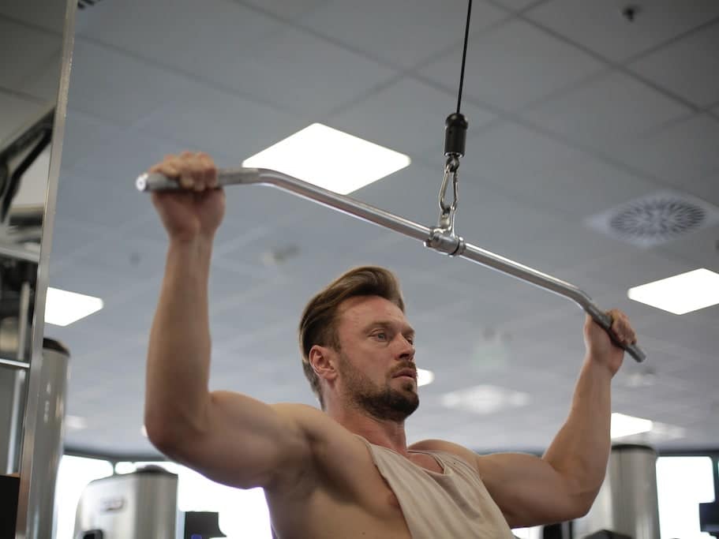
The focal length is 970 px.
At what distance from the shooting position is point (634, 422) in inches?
357

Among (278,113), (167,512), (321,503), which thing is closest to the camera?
(321,503)

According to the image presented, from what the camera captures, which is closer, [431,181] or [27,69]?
[27,69]

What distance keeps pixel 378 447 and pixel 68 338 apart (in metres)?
5.73

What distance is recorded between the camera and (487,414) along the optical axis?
29.2 feet

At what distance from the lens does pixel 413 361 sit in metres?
1.77

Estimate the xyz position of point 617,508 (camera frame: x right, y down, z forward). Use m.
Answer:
(0.95, 0.88, 3.58)

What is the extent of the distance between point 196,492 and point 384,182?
7.23m

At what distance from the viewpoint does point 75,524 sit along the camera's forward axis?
3277mm

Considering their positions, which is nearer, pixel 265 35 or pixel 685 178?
pixel 265 35

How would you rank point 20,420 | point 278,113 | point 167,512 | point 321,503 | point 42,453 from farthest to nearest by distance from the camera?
point 278,113
point 167,512
point 42,453
point 20,420
point 321,503

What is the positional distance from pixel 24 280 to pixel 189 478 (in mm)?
9279

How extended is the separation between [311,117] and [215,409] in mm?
2696

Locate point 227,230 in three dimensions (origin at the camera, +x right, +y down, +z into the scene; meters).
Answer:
(-0.67, -0.20, 4.90)

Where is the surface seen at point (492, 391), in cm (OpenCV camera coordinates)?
(111, 102, 809)

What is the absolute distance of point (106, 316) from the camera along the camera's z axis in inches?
251

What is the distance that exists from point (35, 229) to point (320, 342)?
2.15 ft

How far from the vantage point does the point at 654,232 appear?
16.0ft

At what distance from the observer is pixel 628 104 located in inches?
149

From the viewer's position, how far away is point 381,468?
1.51m

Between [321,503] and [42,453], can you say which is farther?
[42,453]

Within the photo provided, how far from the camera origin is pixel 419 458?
1732mm

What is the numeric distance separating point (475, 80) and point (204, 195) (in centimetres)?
252
